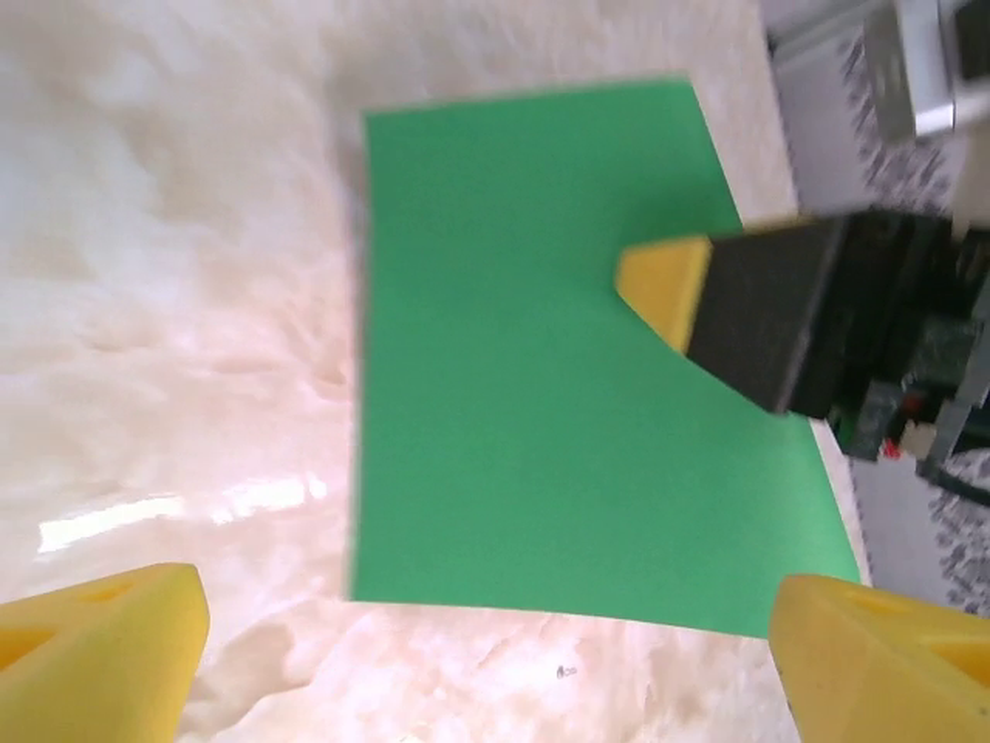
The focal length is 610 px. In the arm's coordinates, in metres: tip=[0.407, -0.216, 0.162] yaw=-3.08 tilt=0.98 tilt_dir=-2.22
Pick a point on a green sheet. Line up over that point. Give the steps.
Green sheet: pixel (554, 465)
Spot straight below the gripper: (179, 555)
Offset right in the picture: about 0.106 m
Offset up in the picture: about 0.032 m
Picture right, in the arm's axes = (cos(yaw), sin(yaw)) = (cos(-3.08), sin(-3.08)) = (-0.998, -0.062)
Picture up, in the arm's axes = (-sin(yaw), cos(yaw)) = (0.062, -0.998)
Move = offset right * picture right + offset up * picture up = 0.106 * (-0.998, -0.062) + 0.032 * (0.062, -0.998) = (-0.104, -0.039) m
New position = tip + move = (0.407, -0.216) + (-0.104, -0.039) = (0.303, -0.255) m
Distance to move = sqrt((-0.104)^2 + (-0.039)^2) = 0.111 m
Lined up to begin with (within 0.02 m)? 0.111 >= 0.02, so no
